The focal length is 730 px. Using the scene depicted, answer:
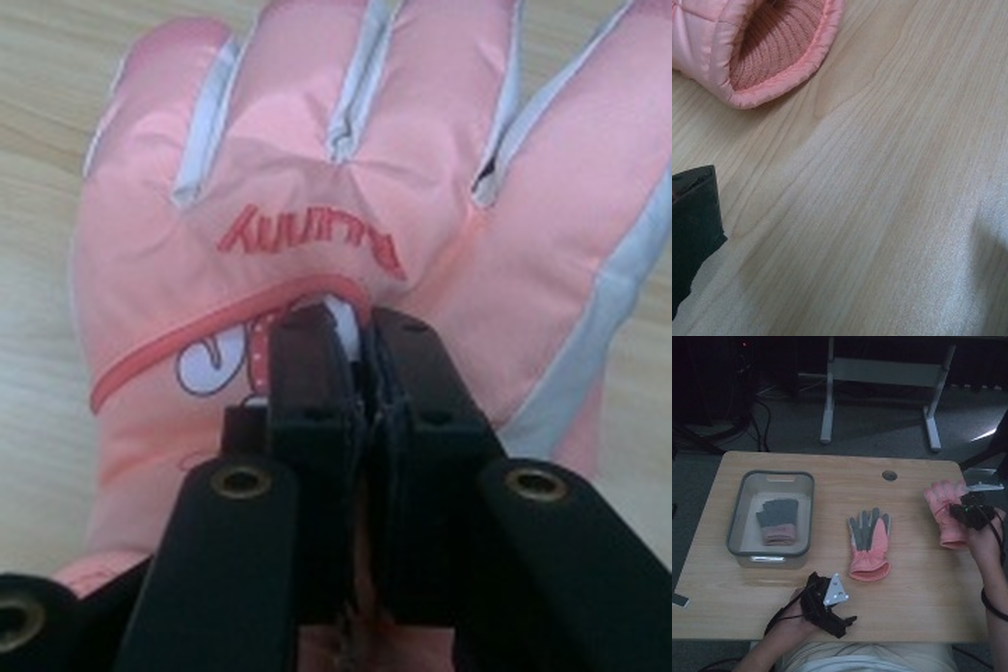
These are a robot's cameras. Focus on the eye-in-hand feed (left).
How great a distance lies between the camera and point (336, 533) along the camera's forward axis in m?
0.08

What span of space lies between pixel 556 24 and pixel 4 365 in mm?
247

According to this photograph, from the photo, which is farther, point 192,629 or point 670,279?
point 670,279

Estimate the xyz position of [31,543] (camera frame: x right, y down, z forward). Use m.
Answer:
(-0.075, 0.051, 0.173)

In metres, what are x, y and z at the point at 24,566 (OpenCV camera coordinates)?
(-0.076, 0.056, 0.170)

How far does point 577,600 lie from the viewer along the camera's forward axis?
0.06 m

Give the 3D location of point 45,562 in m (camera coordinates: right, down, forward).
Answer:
(-0.071, 0.056, 0.171)

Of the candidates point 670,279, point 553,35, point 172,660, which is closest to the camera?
point 172,660

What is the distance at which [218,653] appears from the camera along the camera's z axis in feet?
0.17

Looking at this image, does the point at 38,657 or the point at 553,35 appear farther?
the point at 553,35

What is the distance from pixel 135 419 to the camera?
11.7 centimetres

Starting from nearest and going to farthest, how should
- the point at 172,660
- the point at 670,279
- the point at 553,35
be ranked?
1. the point at 172,660
2. the point at 670,279
3. the point at 553,35

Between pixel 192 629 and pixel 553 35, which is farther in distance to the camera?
pixel 553 35

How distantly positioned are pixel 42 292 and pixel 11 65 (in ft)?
0.32

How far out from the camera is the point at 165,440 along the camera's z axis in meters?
0.12

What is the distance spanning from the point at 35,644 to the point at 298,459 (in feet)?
0.11

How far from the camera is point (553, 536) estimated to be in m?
0.07

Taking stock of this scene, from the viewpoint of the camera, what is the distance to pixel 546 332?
11.3 cm

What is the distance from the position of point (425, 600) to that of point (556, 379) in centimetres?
4.6

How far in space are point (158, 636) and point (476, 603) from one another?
1.40 inches

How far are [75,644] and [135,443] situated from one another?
6.6cm

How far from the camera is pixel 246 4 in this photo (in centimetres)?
27.9

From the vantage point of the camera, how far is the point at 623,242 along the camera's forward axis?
11.5 centimetres
